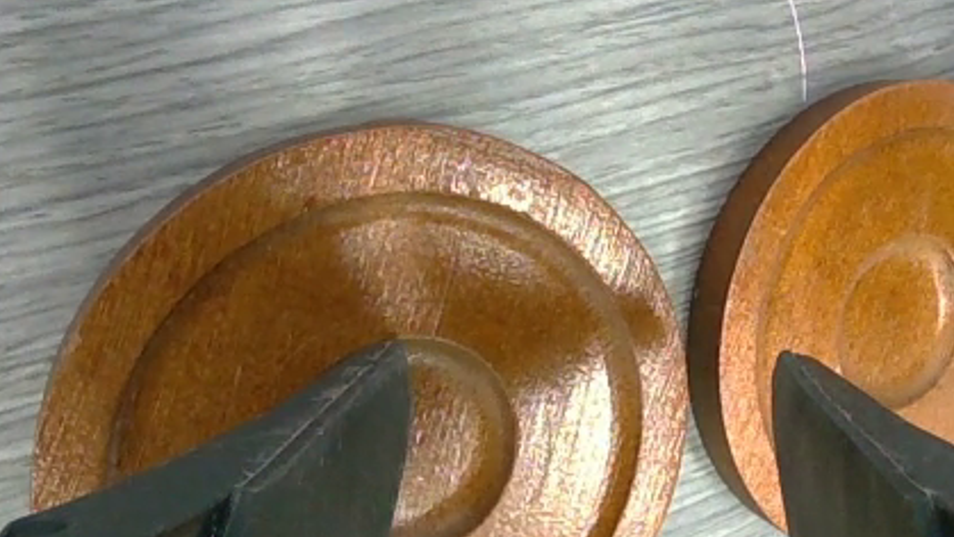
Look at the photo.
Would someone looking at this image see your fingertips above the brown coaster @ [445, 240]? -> no
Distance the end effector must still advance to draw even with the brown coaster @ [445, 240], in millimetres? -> 13
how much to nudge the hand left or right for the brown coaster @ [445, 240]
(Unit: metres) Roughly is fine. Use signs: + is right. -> -0.02
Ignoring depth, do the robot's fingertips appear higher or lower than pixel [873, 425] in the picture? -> higher
